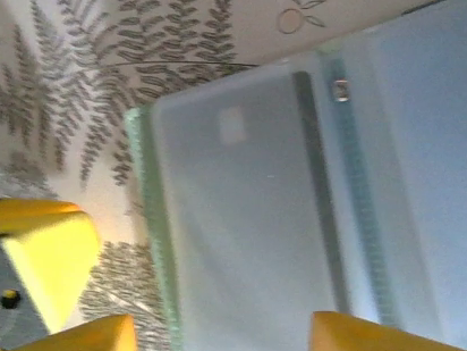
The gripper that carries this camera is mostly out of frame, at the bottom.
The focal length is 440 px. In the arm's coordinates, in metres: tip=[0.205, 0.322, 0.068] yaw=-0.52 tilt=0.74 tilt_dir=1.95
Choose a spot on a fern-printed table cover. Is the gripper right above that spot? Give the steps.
Fern-printed table cover: pixel (19, 19)
Spot straight below the gripper: (314, 285)
Error right in the picture ≈ -0.150 m
Error up in the picture ≈ 0.110 m
Picture right, in the arm's axes = (cos(yaw), sin(yaw)) = (cos(-0.52), sin(-0.52)) = (0.868, -0.497)
Picture up, in the arm's axes = (-sin(yaw), cos(yaw)) = (0.497, 0.868)
Move = error right · picture right + error up · picture up = -0.150 · (0.868, -0.497) + 0.110 · (0.497, 0.868) = (-0.076, 0.170) m
Goal = tip + move = (0.205, 0.322) + (-0.076, 0.170) = (0.129, 0.492) m
Distance to move = √((-0.076)² + 0.170²) = 0.186 m
Lined up (within 0.02 m)? 0.186 ≥ 0.02, so no
